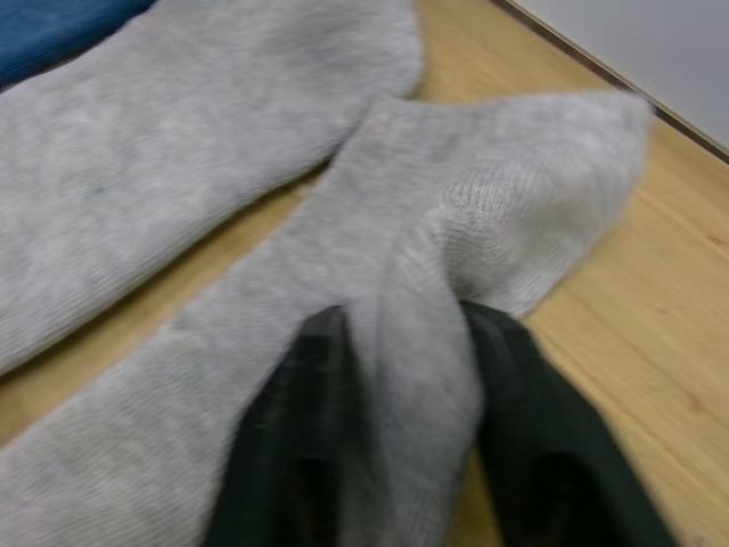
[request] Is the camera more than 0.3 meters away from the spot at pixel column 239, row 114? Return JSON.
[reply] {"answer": false}
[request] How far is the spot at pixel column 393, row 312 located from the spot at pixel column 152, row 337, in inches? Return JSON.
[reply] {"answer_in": 2.3}
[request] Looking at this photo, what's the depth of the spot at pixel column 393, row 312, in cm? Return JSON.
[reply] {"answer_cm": 8.6}
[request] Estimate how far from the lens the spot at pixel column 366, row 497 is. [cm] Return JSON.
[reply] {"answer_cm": 8.0}
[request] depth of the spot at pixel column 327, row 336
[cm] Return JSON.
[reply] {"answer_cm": 7.9}
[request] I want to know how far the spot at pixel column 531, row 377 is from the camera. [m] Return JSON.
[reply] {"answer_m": 0.068}
